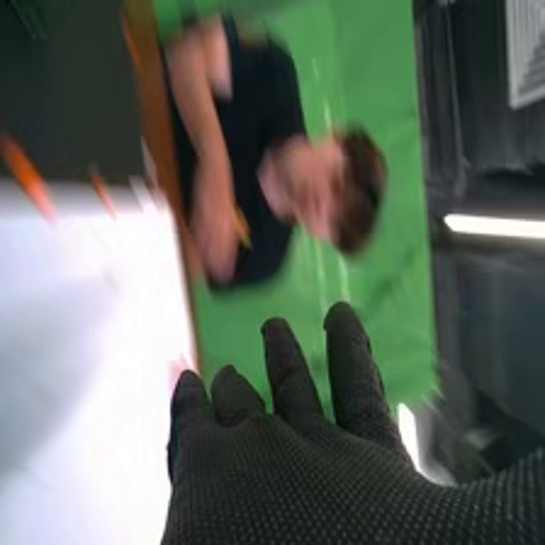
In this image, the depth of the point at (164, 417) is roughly 33.9 cm.
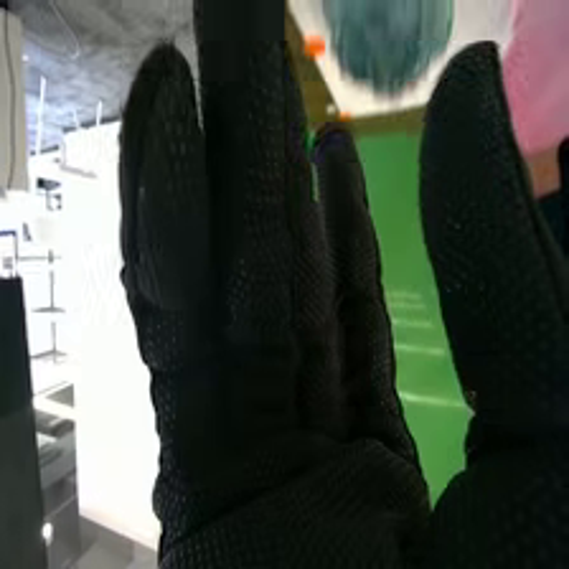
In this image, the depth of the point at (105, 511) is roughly 284.8 cm.
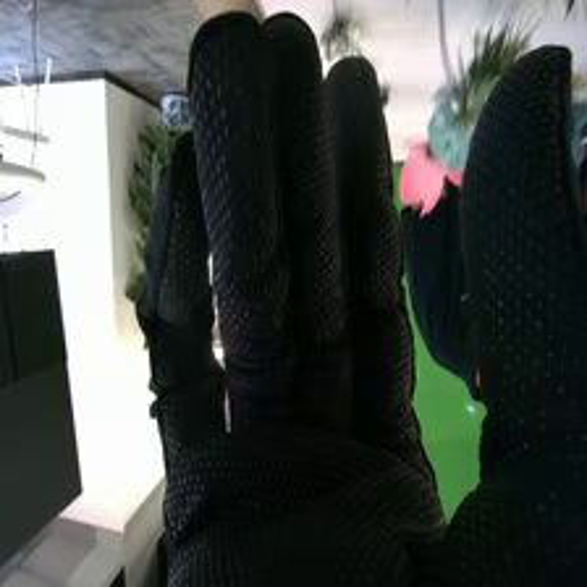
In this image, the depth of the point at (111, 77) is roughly 241.7 cm.
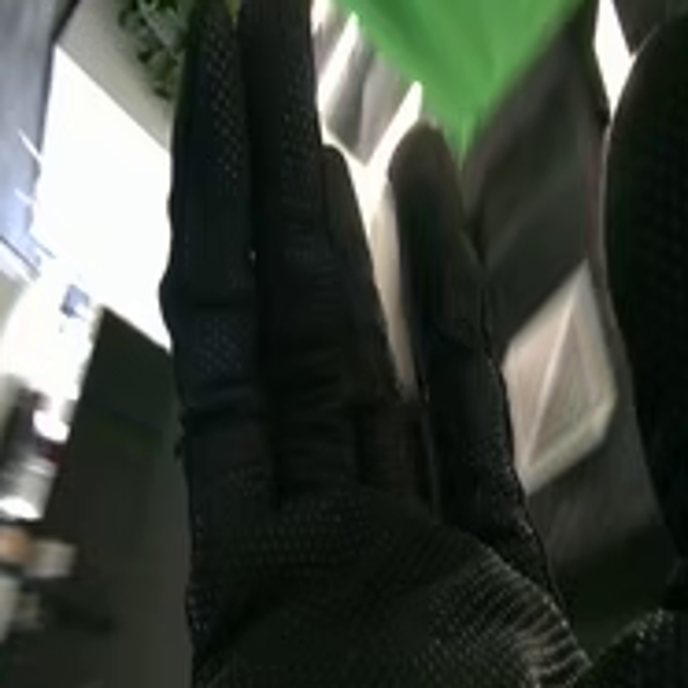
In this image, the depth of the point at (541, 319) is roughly 233.4 cm.
